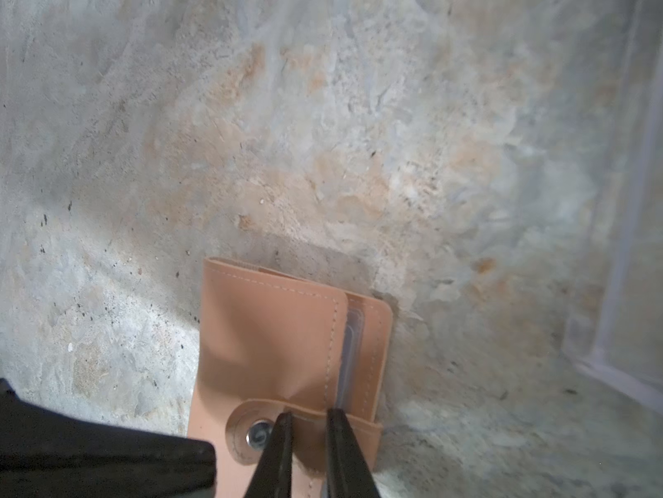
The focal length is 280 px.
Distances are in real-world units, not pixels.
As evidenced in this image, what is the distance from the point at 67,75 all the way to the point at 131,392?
21.8 centimetres

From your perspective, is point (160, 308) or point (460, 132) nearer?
point (460, 132)

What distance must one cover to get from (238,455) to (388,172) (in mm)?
122

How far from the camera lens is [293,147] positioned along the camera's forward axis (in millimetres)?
115

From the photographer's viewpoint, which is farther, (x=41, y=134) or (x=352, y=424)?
(x=41, y=134)

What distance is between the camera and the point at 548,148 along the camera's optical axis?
0.262ft

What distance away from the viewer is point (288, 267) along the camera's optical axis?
0.116 meters

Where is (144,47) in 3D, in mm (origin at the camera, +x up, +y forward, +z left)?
(106, 157, 107)

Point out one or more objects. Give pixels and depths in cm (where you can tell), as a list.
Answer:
- round snap button (258, 432)
- clear plastic stand (658, 216)
- card holder (271, 337): 10.8 cm

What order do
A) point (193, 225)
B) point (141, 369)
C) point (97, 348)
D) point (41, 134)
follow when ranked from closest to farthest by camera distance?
point (193, 225), point (141, 369), point (97, 348), point (41, 134)

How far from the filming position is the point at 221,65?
0.132 meters

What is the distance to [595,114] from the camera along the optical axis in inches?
3.00

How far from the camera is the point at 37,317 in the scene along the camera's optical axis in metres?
0.231

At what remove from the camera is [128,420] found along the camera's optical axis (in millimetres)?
168

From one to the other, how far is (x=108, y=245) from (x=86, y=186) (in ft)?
0.158

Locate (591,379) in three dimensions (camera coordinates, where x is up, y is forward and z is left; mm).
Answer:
(-32, 76, -67)

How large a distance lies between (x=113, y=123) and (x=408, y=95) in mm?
183

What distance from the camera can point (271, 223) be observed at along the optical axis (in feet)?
0.392
